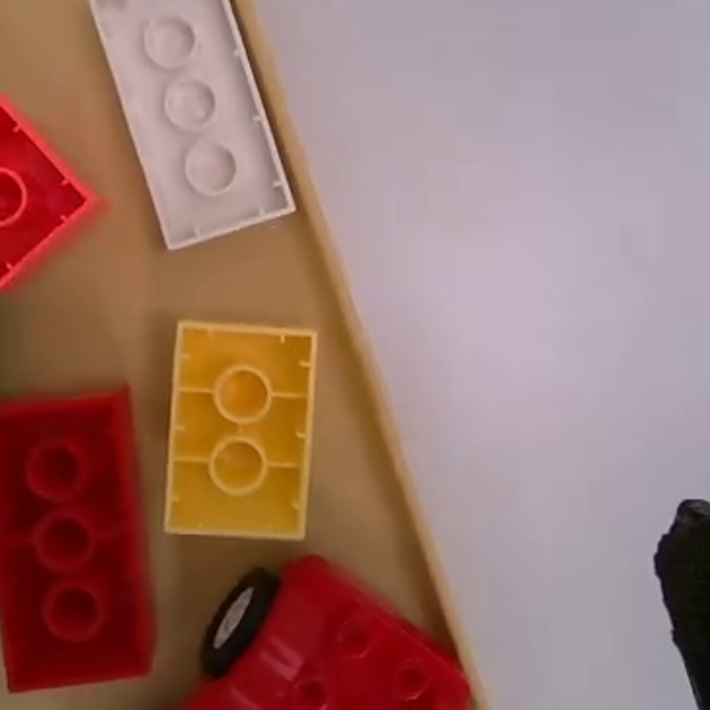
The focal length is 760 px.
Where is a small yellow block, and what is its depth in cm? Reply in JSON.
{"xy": [242, 430], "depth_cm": 17.4}
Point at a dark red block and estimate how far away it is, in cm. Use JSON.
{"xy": [67, 535], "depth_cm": 17.3}
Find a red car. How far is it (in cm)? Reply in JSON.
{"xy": [334, 660], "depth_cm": 17.1}
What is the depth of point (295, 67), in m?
0.198
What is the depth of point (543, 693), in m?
0.202
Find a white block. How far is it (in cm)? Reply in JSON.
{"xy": [190, 104], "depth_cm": 18.4}
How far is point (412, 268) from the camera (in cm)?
19.9
